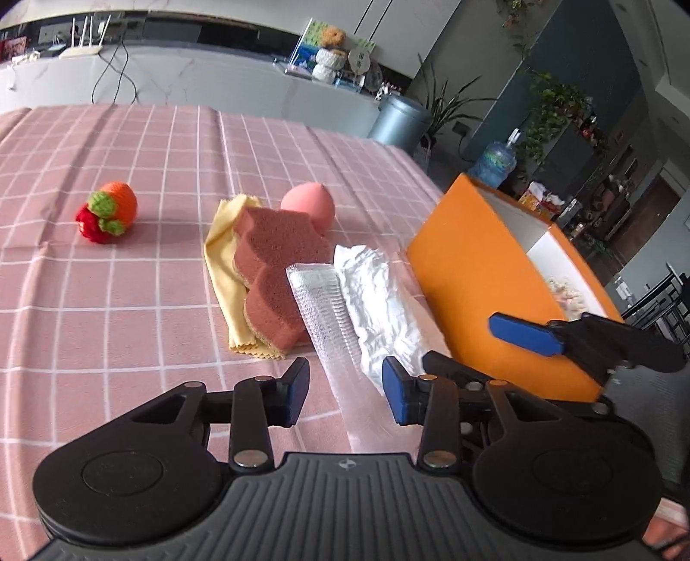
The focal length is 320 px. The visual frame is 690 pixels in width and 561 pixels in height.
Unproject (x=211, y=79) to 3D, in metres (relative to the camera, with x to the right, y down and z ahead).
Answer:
(-0.576, -0.886, 1.068)

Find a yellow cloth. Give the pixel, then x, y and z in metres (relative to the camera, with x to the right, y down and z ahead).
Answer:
[224, 268], at (-0.095, -0.015, 0.238)

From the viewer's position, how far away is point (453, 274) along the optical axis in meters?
0.301

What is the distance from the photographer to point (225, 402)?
0.088 metres

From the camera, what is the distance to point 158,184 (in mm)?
278

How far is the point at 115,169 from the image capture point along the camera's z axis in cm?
26.4

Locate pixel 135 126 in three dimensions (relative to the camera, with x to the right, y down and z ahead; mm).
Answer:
(-288, -220, 328)

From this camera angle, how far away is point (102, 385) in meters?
0.147

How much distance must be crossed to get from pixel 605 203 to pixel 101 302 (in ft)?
18.214

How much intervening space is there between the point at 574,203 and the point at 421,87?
2.344m

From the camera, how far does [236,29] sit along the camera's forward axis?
1.107m

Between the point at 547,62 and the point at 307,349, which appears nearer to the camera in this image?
the point at 307,349

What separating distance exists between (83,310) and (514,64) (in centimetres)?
264.9

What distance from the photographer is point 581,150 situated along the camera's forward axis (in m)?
2.219

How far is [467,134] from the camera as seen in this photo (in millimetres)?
2159

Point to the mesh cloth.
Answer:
(321, 322)

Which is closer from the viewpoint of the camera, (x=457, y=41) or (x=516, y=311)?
(x=516, y=311)

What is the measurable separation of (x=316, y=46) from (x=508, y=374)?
5.533 feet

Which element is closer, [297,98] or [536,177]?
[297,98]
